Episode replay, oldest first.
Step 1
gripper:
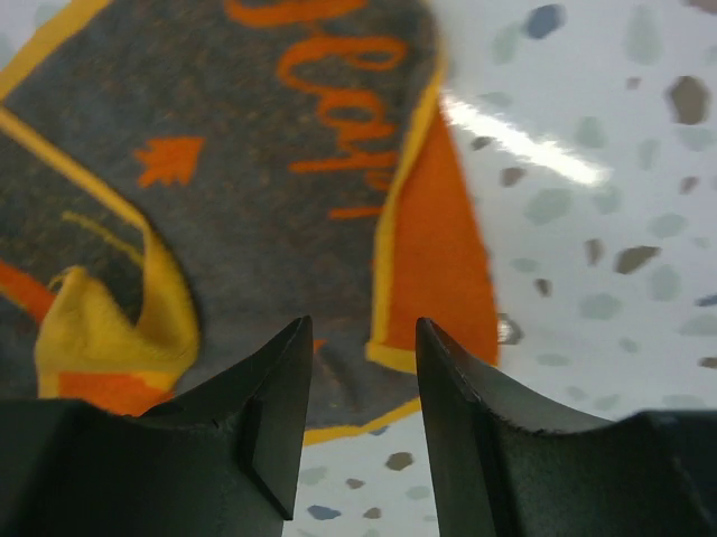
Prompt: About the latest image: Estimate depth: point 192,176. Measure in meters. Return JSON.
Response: {"result_m": 0.206}

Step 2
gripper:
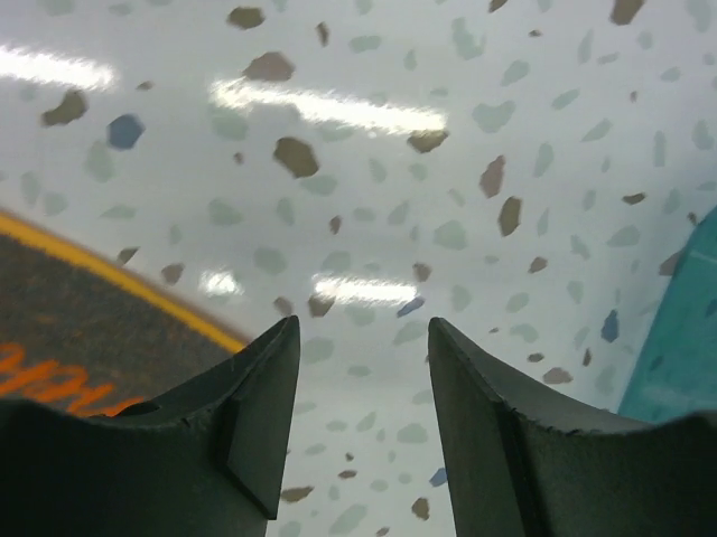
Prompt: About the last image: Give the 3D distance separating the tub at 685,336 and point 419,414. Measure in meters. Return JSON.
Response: {"result_m": 0.164}

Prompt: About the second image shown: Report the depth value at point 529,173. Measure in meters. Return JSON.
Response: {"result_m": 0.225}

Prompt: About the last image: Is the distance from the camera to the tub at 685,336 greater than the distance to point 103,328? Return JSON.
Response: {"result": true}

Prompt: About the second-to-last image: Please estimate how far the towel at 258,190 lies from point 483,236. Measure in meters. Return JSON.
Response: {"result_m": 0.108}

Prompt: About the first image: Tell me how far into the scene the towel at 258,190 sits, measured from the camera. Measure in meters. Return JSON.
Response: {"result_m": 0.206}

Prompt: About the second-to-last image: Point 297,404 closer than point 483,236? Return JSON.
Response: {"result": true}

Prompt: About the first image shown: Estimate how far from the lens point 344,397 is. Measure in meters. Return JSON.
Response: {"result_m": 0.235}

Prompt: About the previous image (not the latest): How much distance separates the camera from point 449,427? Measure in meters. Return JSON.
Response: {"result_m": 0.089}

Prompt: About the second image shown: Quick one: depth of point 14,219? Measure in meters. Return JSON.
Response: {"result_m": 0.180}

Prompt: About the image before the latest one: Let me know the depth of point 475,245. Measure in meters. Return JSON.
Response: {"result_m": 0.208}

